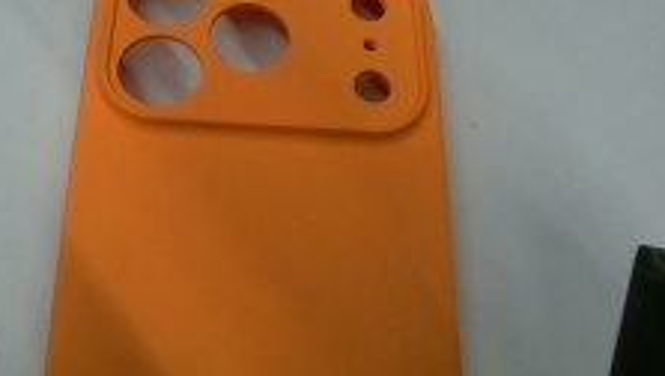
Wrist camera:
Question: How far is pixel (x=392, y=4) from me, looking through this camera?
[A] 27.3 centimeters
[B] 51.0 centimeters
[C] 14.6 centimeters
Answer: [C] 14.6 centimeters

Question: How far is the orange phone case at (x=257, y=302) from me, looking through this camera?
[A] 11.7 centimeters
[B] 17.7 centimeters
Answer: [A] 11.7 centimeters

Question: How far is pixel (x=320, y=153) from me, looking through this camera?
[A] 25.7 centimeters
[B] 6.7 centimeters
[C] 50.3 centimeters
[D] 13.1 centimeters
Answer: [D] 13.1 centimeters

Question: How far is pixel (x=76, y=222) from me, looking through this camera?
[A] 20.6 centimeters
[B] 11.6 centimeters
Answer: [B] 11.6 centimeters

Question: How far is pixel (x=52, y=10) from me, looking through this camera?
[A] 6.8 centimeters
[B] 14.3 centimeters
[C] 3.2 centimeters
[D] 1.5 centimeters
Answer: [B] 14.3 centimeters

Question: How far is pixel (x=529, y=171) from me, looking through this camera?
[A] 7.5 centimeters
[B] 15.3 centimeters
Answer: [B] 15.3 centimeters

